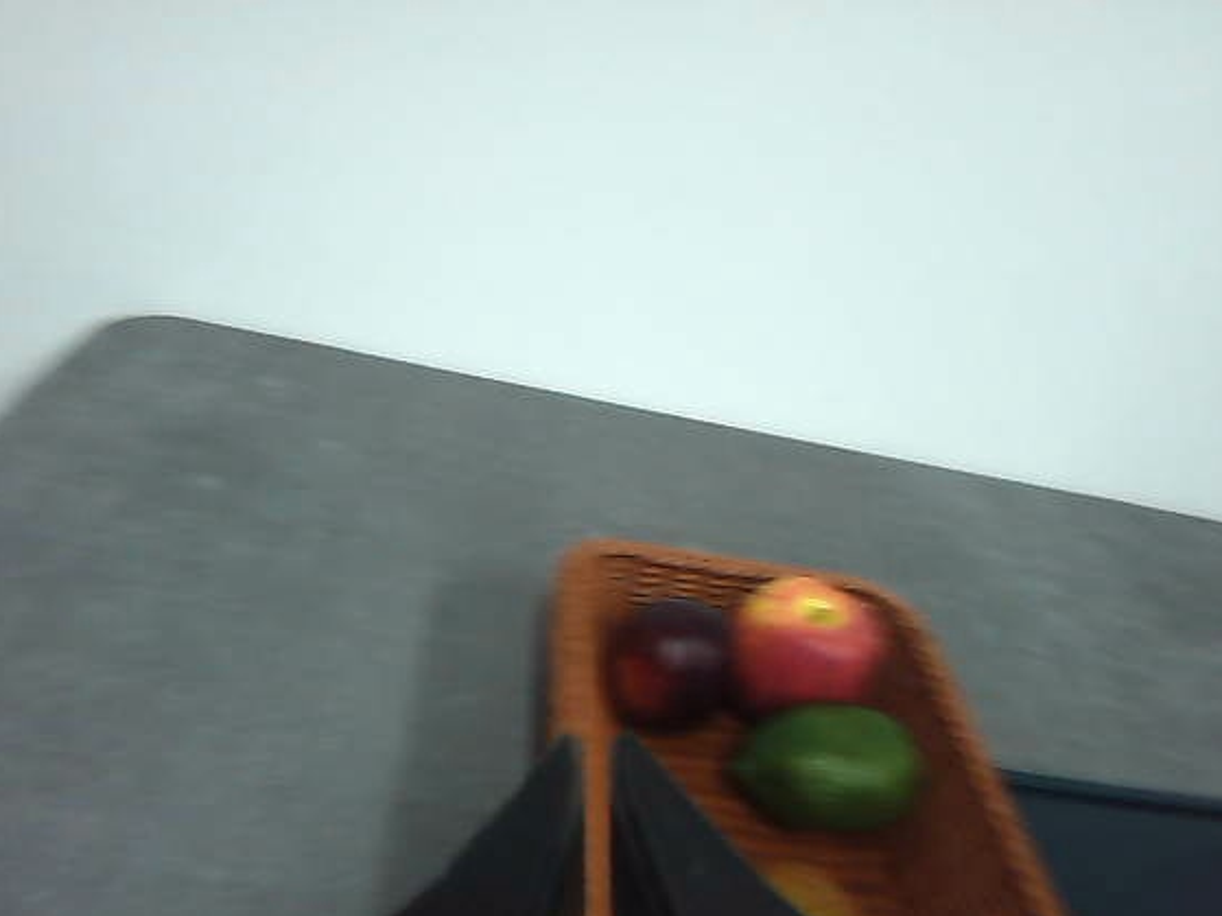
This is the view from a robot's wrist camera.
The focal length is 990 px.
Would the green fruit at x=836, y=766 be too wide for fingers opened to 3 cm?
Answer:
Yes.
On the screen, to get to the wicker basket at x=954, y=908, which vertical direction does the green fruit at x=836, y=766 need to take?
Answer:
Down.
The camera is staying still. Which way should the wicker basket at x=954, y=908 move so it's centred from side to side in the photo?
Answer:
Left.
